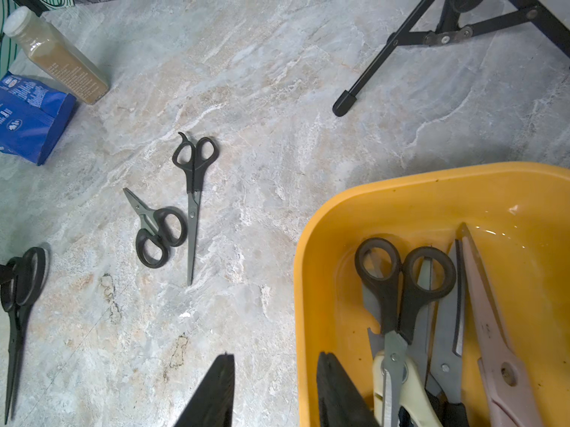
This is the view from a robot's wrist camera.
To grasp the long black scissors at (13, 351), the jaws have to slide left.
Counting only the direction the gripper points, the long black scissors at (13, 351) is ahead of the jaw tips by 12.7 centimetres.
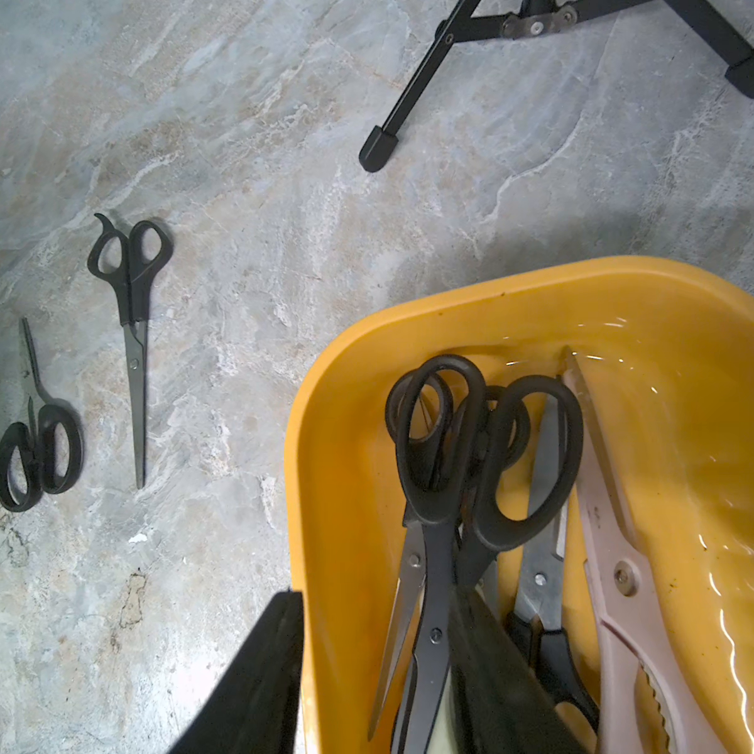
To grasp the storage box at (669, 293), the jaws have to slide right.
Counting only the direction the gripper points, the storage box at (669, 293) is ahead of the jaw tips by 7.1 centimetres.
